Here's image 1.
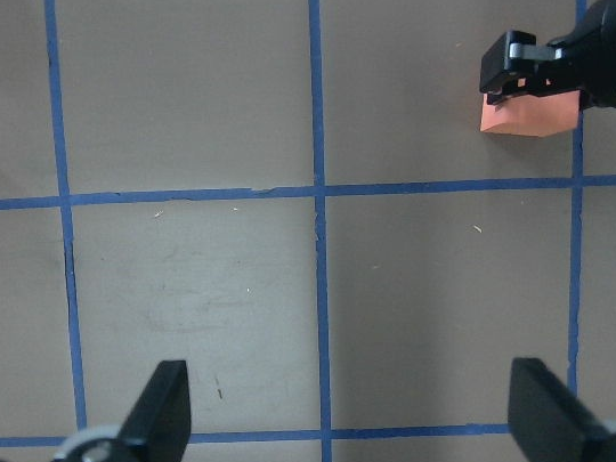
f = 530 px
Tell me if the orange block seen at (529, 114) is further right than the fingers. Yep.
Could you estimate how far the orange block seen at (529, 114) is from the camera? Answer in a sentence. It's 0.432m away.
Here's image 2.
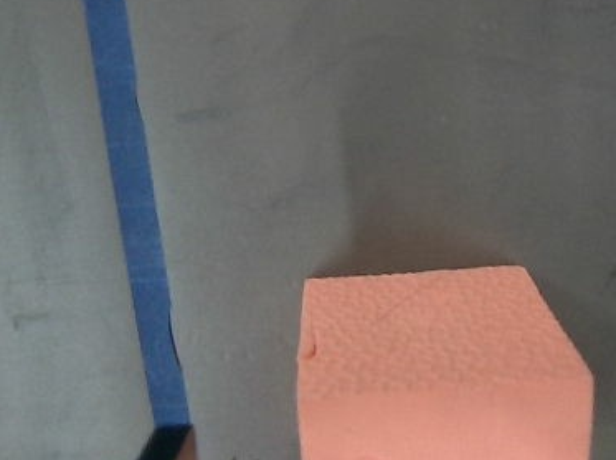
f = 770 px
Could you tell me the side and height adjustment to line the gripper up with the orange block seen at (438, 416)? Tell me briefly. Just 0.002m to the right and 0.009m up.
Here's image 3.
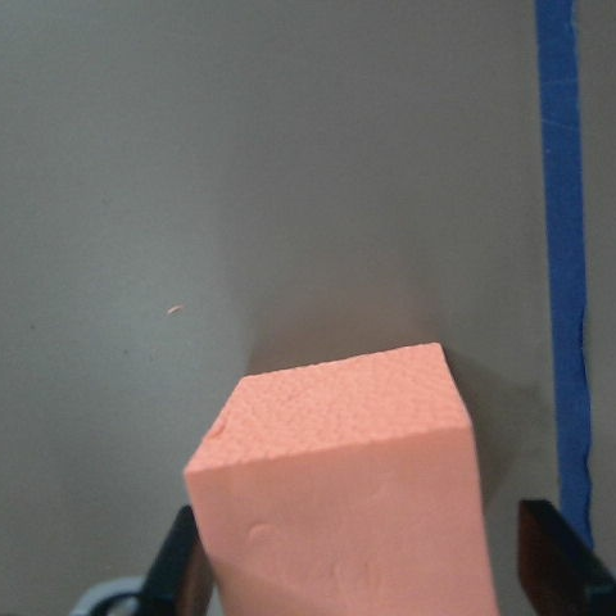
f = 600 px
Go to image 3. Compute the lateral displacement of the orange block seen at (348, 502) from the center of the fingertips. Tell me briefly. 0.006m to the left or so.
